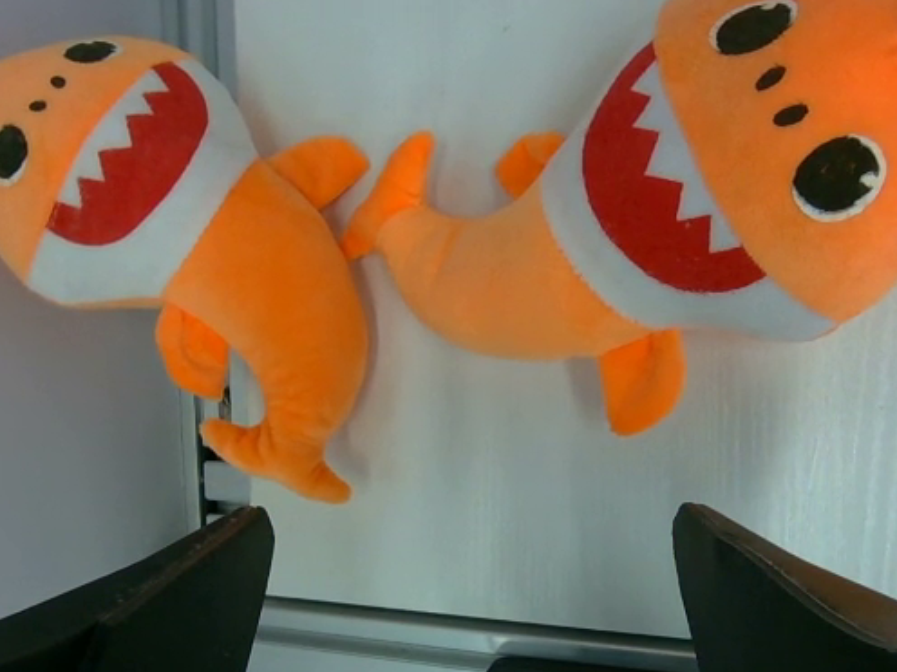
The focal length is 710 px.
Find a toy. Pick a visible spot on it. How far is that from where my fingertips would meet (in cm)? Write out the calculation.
Where the fingertips would meet: at (469, 523), depth ≈ 14.9 cm
Toy: at (123, 186), depth ≈ 26.8 cm
Forward = object depth − fingertip depth = 26.8 − 14.9 = 11.9 cm
Right of the fingertips ≈ -13.2 cm
Down from the fingertips ≈ -11.3 cm
Straight-line distance = √(forward² + right² + down²) = √(11.9² + (-13.2)² + (-11.3)²) = 21.1 cm
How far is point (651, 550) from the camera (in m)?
0.303
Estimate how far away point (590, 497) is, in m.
0.309
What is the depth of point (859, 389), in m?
0.272
